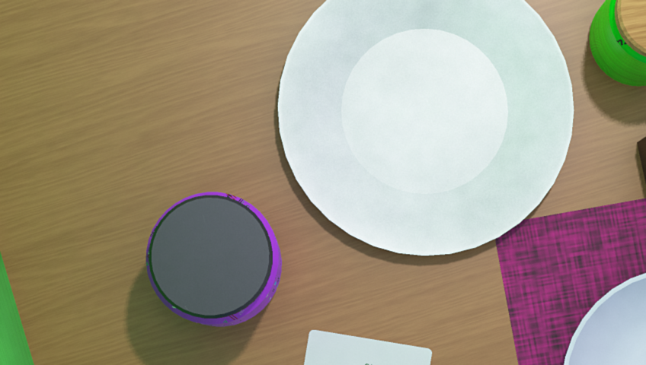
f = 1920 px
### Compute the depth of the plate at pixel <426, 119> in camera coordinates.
about 1.34 meters

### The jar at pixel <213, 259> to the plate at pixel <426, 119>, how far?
about 0.21 meters

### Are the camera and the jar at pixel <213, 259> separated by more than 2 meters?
no

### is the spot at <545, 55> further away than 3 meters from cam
no

